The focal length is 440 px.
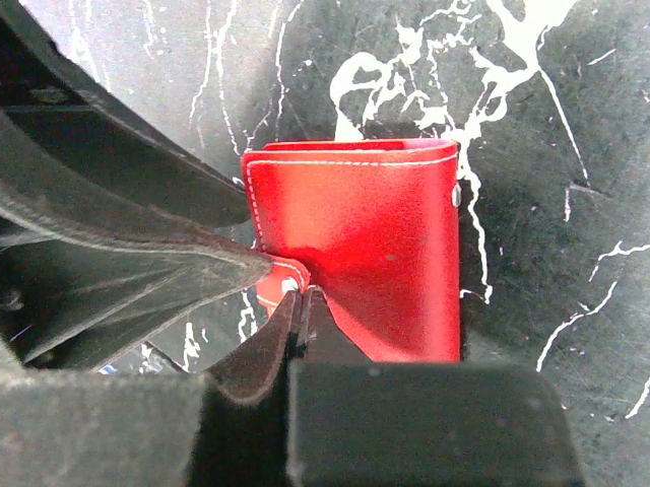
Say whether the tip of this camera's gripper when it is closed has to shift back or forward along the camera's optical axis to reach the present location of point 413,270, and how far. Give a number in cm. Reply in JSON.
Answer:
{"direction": "back", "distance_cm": 1.8}

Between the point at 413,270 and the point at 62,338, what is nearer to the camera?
the point at 62,338

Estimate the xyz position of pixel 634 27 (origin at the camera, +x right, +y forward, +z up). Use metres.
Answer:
(0.071, 0.100, 0.049)

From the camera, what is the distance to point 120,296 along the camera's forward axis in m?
0.118

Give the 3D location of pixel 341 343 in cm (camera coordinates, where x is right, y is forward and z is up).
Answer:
(0.4, 9.4, -2.1)

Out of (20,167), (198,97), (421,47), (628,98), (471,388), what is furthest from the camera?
(198,97)

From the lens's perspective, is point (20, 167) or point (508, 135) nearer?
point (20, 167)

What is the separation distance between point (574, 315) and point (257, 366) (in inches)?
4.06

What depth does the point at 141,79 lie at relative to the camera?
0.194m

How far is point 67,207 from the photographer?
3.31 inches

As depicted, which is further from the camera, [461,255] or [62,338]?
[461,255]

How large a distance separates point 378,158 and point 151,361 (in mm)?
251

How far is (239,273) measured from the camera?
0.147 m

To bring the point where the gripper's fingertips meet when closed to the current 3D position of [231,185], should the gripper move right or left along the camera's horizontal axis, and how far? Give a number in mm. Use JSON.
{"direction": "left", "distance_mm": 27}

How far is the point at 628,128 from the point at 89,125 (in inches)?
5.47

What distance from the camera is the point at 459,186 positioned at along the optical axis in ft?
0.448

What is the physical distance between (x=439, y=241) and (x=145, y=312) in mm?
93

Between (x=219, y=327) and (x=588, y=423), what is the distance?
0.568 feet

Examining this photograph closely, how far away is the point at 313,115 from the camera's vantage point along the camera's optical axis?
0.507ft

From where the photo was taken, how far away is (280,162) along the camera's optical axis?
137 millimetres

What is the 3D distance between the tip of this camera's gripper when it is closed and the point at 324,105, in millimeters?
67

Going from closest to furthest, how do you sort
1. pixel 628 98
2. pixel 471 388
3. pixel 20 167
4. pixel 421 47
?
pixel 471 388 < pixel 20 167 < pixel 628 98 < pixel 421 47

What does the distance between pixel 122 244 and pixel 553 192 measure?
0.113 m

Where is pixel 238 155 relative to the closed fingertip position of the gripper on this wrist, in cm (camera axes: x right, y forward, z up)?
(-2.8, 3.2, 5.5)

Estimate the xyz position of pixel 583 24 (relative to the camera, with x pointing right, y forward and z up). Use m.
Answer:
(0.062, 0.105, 0.052)

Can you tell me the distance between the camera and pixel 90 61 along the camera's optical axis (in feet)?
0.679

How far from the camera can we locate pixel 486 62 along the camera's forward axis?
11.9cm
